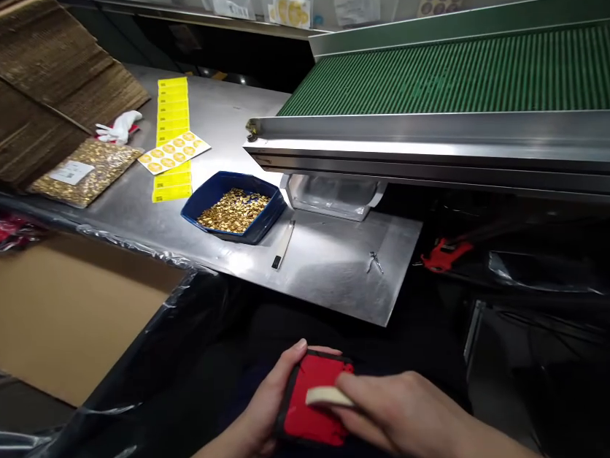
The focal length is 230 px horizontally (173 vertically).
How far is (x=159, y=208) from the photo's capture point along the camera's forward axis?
1.826 feet

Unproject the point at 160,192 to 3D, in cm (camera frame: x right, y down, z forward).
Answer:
(-34.4, -11.5, 56.7)

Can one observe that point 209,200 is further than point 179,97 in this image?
No

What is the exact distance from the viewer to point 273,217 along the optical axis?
0.491 metres

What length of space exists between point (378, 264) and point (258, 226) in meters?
0.258

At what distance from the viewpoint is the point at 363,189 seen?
0.515m

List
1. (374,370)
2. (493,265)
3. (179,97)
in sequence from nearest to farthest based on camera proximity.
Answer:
1. (374,370)
2. (493,265)
3. (179,97)

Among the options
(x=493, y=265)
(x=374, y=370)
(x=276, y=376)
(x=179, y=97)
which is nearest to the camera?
(x=276, y=376)

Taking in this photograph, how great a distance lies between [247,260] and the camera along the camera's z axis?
49.7cm

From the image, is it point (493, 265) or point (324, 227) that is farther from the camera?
point (493, 265)

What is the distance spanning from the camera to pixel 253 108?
2.228ft

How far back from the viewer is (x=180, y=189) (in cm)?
56.6

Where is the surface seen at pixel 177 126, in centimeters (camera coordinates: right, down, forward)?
(-36.1, -38.6, 66.0)

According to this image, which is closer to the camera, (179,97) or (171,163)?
(171,163)

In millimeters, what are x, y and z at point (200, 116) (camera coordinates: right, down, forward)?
(-300, -431, 668)

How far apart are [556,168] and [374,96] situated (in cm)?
27.9

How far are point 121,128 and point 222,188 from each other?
1.311ft

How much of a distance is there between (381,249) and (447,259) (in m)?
0.186

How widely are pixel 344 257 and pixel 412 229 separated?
16.6 centimetres

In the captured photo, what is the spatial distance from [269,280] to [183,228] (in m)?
0.247

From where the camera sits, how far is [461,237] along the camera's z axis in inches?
21.03

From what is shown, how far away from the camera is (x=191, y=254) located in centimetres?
50.8

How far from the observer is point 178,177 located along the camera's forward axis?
58.1cm
